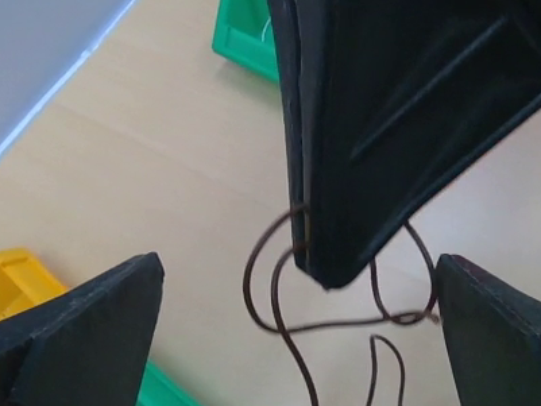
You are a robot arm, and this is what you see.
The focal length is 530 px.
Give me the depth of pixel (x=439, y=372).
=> 37.3 cm.
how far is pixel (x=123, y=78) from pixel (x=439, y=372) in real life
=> 40.7 cm.
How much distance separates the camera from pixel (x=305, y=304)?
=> 41.4 cm.
